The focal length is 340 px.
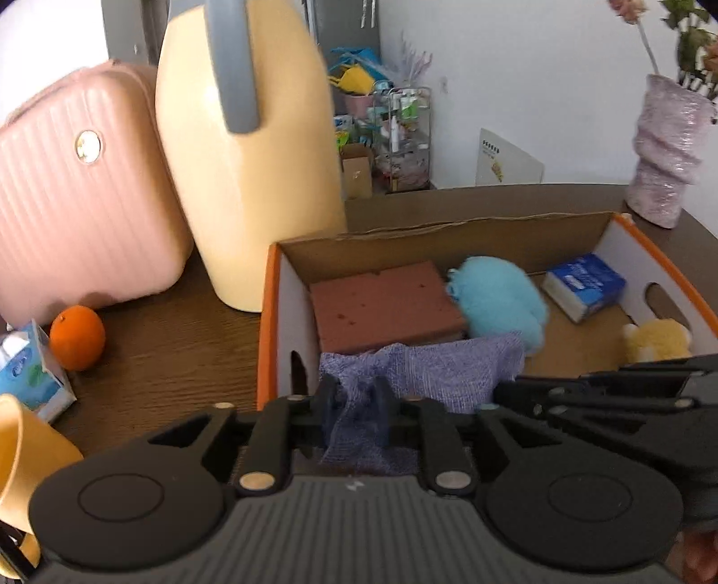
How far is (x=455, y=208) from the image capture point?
38.7cm

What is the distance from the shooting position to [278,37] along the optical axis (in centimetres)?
15.7

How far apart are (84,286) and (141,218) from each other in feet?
0.36

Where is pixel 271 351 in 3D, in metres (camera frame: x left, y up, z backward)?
(0.044, -0.026, -0.166)

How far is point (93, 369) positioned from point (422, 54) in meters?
2.08

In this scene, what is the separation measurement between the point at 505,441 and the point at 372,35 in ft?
9.67

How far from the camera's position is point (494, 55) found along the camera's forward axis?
38.02 inches

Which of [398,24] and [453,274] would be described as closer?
[453,274]

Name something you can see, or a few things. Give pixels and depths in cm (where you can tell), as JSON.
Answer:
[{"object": "counter", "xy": [180, 360], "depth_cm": 25.2}, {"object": "orange", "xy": [77, 337], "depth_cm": 22.5}, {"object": "purple cloth", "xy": [431, 368], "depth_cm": 16.5}, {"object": "yellow plush toy", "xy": [655, 341]}, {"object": "brown sponge block", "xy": [386, 305], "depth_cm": 23.7}, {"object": "blue tissue pack", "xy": [584, 287], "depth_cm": 24.3}]

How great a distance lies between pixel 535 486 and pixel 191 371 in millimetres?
256

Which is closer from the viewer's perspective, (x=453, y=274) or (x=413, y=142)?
(x=453, y=274)

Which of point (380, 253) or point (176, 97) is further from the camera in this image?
point (380, 253)

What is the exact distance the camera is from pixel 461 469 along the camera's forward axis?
2.41 inches

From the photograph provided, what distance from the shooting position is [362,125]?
2.14 m

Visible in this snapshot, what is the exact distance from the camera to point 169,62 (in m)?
0.15

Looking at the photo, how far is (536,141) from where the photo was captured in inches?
36.54

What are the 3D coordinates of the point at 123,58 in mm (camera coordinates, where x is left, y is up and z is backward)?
(1741, 1803, -1533)

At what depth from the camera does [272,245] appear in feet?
0.77
